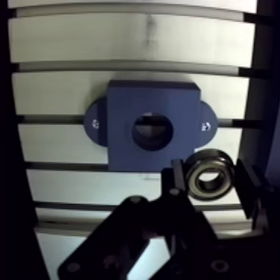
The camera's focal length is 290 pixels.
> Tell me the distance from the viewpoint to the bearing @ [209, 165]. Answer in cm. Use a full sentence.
Looking through the camera, the bearing @ [209, 165] is about 16.8 cm away.
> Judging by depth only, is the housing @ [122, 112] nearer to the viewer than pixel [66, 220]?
Yes.
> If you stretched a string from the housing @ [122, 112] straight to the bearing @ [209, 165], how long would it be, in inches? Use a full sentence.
The estimated distance from the bearing @ [209, 165] to the housing @ [122, 112] is 3.6 in.
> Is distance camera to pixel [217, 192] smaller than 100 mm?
No.
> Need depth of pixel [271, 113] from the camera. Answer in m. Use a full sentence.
The camera sees pixel [271, 113] at a depth of 0.235 m.
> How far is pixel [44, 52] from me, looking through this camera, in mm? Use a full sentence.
Relative to the camera, pixel [44, 52] sits at a depth of 231 mm.
